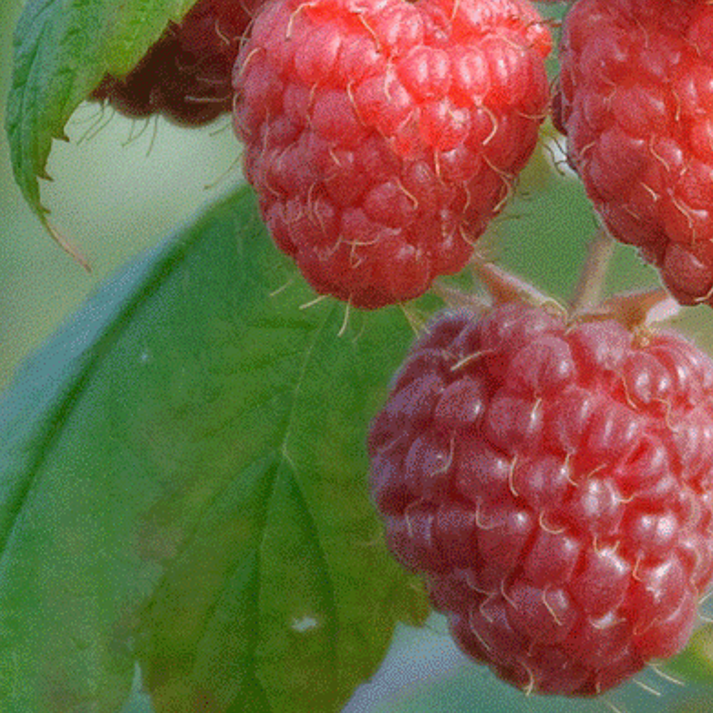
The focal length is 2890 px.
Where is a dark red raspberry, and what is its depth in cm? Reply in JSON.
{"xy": [560, 489], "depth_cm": 14.9}
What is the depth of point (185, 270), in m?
0.176
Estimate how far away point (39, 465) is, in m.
0.172
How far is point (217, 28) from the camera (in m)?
0.153
